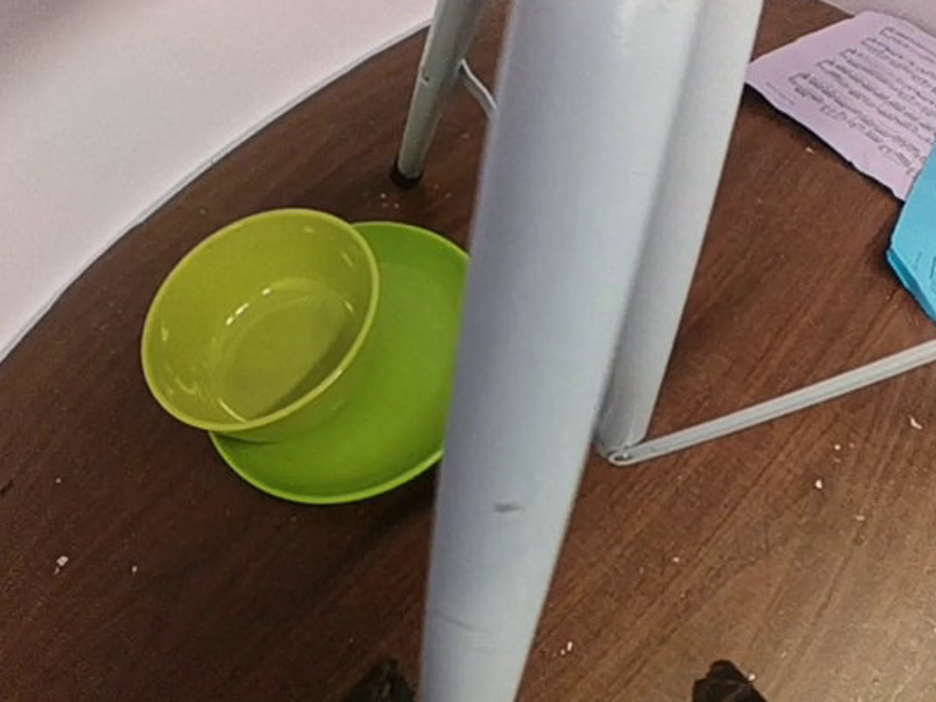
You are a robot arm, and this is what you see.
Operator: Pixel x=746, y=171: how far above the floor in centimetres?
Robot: 0.0 cm
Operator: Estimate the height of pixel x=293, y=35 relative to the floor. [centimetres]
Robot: 3.8 cm
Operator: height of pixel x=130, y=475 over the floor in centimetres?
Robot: 0.0 cm
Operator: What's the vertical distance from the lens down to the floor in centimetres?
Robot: 24.2 cm
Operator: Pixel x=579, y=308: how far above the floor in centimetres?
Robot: 20.6 cm
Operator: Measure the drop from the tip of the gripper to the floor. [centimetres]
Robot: 13.5 cm
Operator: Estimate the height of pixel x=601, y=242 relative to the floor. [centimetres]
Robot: 21.0 cm
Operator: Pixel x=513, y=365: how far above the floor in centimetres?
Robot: 20.3 cm
